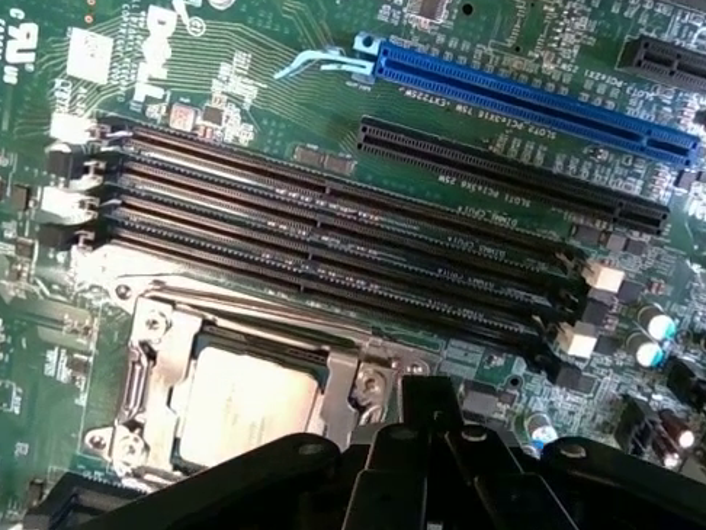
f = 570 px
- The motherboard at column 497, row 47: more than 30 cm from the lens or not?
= nope
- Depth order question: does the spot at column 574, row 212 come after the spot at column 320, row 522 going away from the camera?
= yep
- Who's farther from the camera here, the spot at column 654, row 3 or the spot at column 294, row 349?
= spot at column 294, row 349
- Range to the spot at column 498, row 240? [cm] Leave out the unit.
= 16.4
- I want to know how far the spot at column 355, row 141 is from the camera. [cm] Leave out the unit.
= 16.3
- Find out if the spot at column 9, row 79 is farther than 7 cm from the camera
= yep
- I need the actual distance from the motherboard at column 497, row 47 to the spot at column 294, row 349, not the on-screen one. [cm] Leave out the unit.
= 10.7
